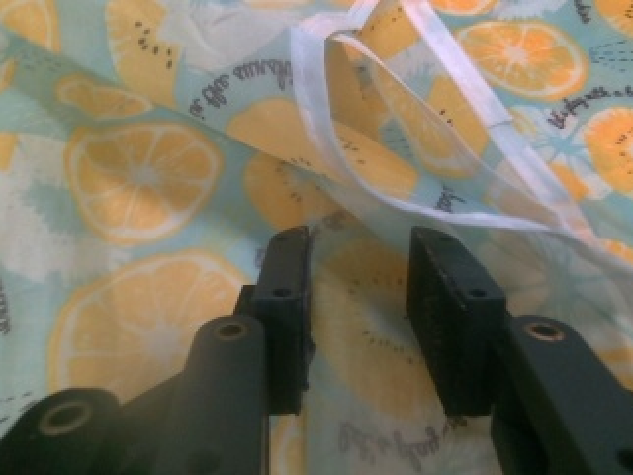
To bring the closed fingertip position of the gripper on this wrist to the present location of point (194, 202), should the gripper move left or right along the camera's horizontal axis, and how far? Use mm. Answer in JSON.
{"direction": "left", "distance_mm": 45}

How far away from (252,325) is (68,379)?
0.158 ft

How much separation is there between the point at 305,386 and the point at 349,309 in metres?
0.02

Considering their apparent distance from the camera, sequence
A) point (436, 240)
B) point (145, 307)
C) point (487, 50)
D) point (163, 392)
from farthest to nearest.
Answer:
1. point (487, 50)
2. point (145, 307)
3. point (436, 240)
4. point (163, 392)

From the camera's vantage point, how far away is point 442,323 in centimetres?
8.0

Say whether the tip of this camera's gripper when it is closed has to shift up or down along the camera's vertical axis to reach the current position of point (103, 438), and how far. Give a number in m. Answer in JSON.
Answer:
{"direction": "down", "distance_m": 0.018}

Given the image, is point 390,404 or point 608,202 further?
point 608,202

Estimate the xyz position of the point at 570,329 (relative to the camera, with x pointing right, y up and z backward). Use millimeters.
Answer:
(42, -15, -70)

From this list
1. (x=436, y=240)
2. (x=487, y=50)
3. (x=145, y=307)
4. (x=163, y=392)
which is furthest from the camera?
(x=487, y=50)

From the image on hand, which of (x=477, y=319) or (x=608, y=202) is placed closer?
(x=477, y=319)

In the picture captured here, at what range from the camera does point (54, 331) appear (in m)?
0.11

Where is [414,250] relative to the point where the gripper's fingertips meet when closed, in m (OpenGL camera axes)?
(0.012, 0.006, 0.016)

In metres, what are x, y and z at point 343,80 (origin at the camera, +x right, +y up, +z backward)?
(0.009, 0.051, -0.138)

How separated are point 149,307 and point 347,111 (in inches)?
3.41

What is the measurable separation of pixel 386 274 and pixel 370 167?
0.03 meters

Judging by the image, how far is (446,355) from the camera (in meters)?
0.08

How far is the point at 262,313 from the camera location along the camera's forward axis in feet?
0.25

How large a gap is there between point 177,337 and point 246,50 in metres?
0.08

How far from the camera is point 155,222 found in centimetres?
12.9

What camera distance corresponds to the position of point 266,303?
0.249 ft

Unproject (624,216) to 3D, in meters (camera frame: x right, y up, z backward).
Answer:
(0.094, 0.006, -0.129)

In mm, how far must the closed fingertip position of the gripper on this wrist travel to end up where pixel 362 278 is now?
11

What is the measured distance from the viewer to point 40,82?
138 millimetres

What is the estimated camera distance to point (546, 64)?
0.540 ft

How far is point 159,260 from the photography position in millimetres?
122

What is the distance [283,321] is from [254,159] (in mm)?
66

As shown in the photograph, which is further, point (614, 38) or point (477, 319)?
point (614, 38)
